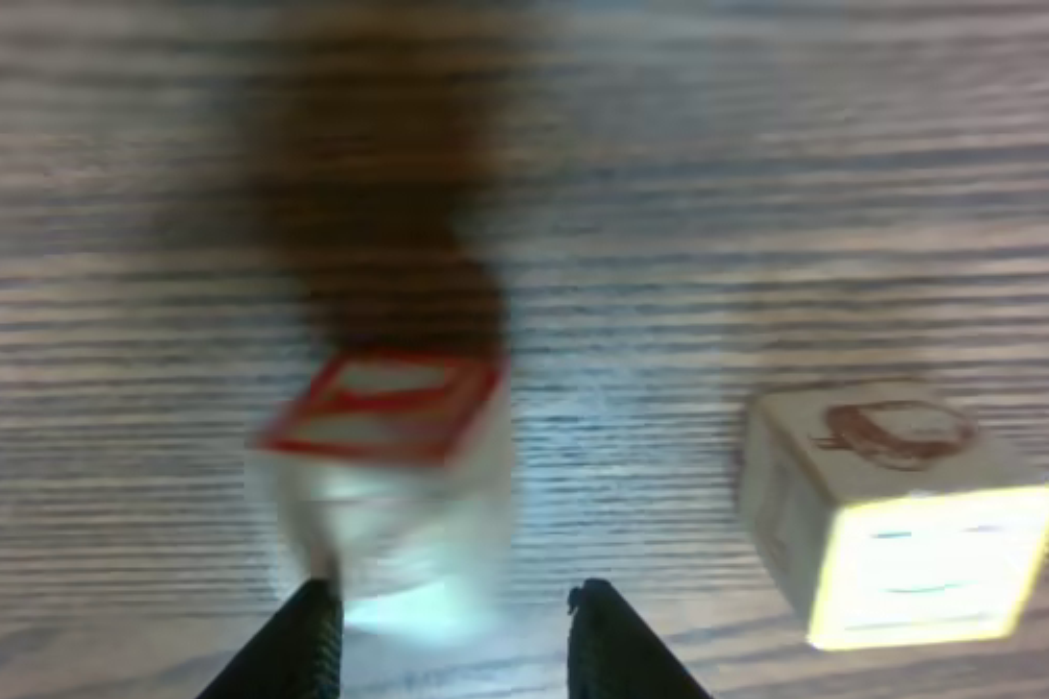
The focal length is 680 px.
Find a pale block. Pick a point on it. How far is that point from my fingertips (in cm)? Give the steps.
Where the fingertips would meet: pixel (440, 617), depth ≈ 9.5 cm
Pale block: pixel (899, 512), depth ≈ 9.3 cm
Ahead = object depth - fingertip depth = 9.3 - 9.5 = -0.2 cm
Right of the fingertips ≈ 6.4 cm
Down from the fingertips ≈ -1.5 cm
Total distance = √(ahead² + right² + down²) = √((-0.2)² + 6.4² + (-1.5)²) = 6.6 cm
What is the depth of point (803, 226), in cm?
10.4
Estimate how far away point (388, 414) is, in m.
0.10
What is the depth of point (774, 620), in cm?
14.6
